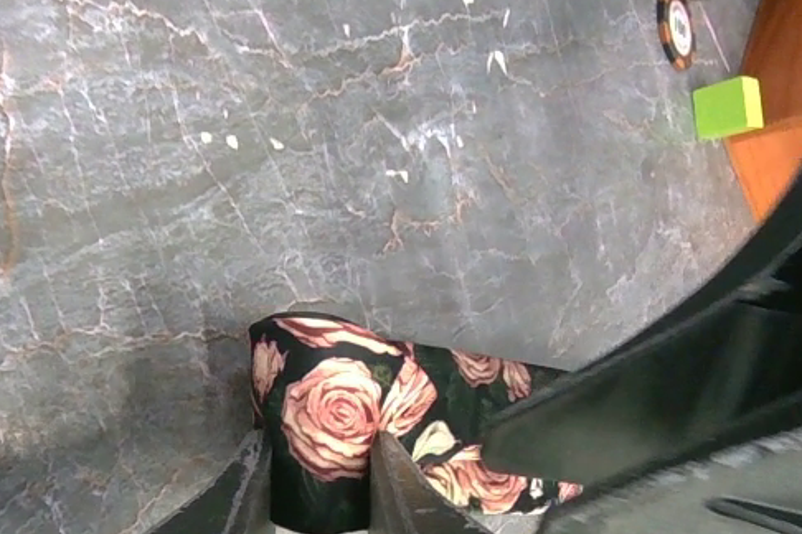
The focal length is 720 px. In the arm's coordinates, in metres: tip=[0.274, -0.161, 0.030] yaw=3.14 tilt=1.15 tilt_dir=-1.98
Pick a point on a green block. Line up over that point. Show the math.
Green block: pixel (725, 101)
Where the gripper would land: (252, 448)
Error right in the image ~ 0.276 m
Error up in the image ~ 0.168 m
Image right, in the arm's axes = (cos(yaw), sin(yaw)) = (cos(3.14), sin(3.14)) = (-1.000, 0.002)
Image up, in the arm's axes = (-sin(yaw), cos(yaw)) = (-0.002, -1.000)
Move = error right * image right + error up * image up = 0.276 * (-1.000, 0.002) + 0.168 * (-0.002, -1.000) = (-0.276, -0.167) m
Goal = tip + move = (0.274, -0.161) + (-0.276, -0.167) = (-0.002, -0.328) m
Length of the move = sqrt((-0.276)**2 + (-0.167)**2) = 0.323 m
Already lined up (within 0.02 m)? 0.323 >= 0.02, so no
